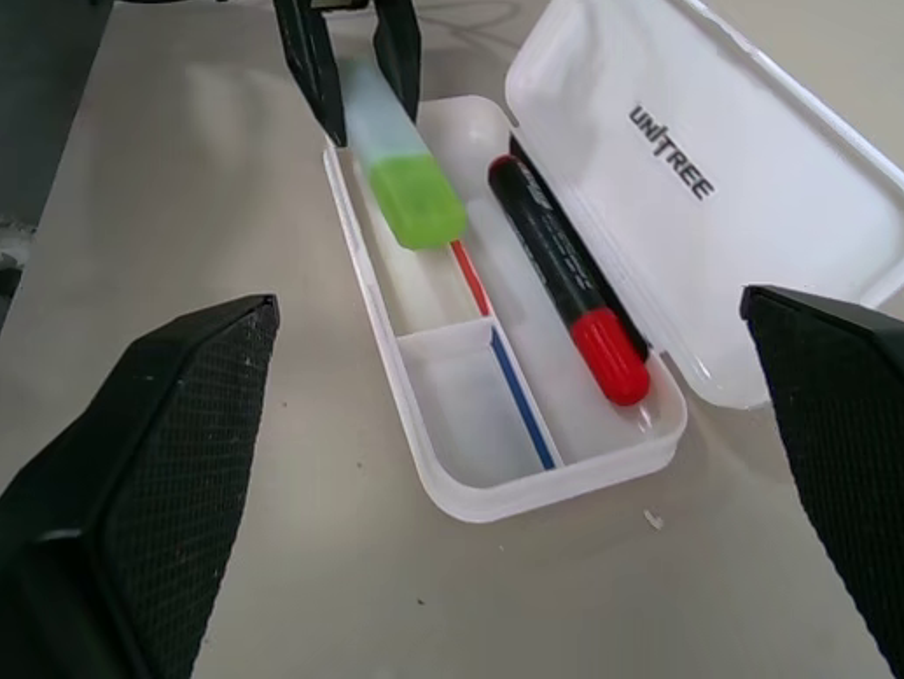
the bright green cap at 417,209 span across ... 27 millimeters
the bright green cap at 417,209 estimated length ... 40 millimeters
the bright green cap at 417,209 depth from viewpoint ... 260 millimeters
